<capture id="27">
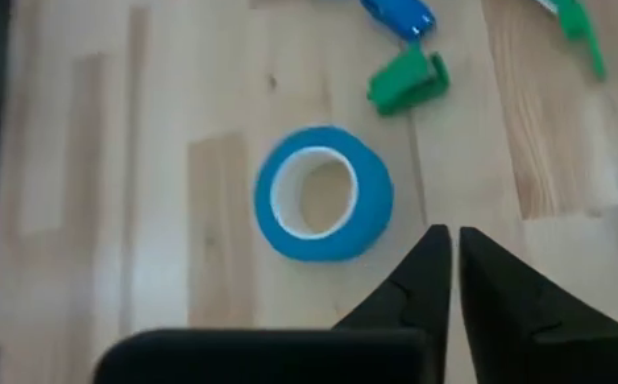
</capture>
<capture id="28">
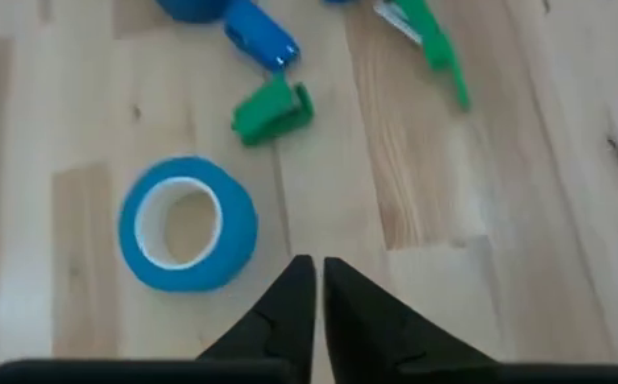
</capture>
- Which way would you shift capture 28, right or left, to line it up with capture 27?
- right
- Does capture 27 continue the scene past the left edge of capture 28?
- yes
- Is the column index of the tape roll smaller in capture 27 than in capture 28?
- no
